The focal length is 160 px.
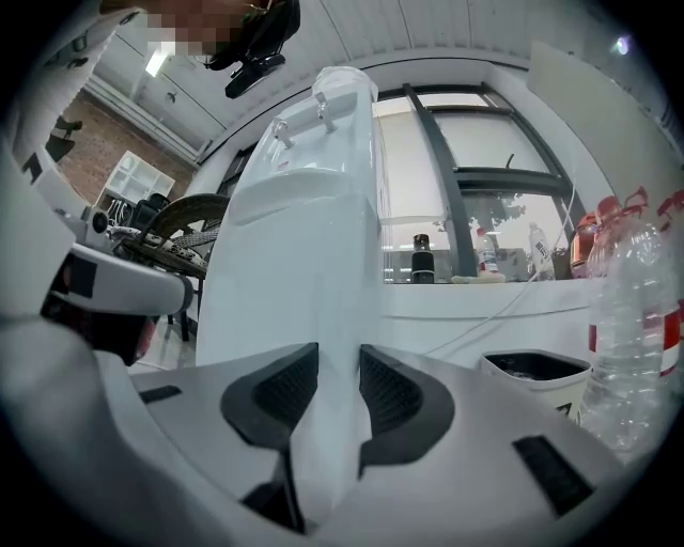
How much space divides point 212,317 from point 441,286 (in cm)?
47.9

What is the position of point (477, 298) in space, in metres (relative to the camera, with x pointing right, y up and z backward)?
(0.338, -0.082, -0.346)

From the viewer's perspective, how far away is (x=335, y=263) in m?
0.134

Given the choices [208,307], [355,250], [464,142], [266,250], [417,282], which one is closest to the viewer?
[355,250]

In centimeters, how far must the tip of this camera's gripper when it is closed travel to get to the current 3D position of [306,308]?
4.4

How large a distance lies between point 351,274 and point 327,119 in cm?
31.8

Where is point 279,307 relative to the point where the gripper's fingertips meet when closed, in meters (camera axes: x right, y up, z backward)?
(-0.057, 0.015, -0.037)

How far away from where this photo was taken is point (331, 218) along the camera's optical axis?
14.4 cm

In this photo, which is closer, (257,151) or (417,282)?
(257,151)

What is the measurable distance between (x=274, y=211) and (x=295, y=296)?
0.385 ft

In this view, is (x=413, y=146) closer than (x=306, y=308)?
No

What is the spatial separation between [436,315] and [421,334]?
0.202 ft

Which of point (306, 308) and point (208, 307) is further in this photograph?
point (208, 307)

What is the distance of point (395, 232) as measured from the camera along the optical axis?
82.0 centimetres

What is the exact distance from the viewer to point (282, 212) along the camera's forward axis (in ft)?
0.582

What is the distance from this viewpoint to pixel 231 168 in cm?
185.7

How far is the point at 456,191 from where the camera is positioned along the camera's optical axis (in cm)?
69.7

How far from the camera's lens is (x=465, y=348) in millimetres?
320

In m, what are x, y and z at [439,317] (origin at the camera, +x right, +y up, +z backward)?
(0.235, -0.129, -0.363)

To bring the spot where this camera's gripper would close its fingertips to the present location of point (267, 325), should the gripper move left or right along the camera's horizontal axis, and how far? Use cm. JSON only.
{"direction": "left", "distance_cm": 7.1}

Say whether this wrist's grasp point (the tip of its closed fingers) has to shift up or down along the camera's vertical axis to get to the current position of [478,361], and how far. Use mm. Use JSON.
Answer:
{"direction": "down", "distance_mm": 182}

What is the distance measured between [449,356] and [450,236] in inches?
22.89

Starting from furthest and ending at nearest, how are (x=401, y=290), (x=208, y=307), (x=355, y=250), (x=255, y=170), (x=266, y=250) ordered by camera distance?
(x=401, y=290) → (x=255, y=170) → (x=208, y=307) → (x=266, y=250) → (x=355, y=250)

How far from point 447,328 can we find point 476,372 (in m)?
0.136

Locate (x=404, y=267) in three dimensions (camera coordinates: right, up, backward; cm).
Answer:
(28.1, -0.4, -75.7)

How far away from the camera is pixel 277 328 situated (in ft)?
0.462

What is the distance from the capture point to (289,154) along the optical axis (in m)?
0.296
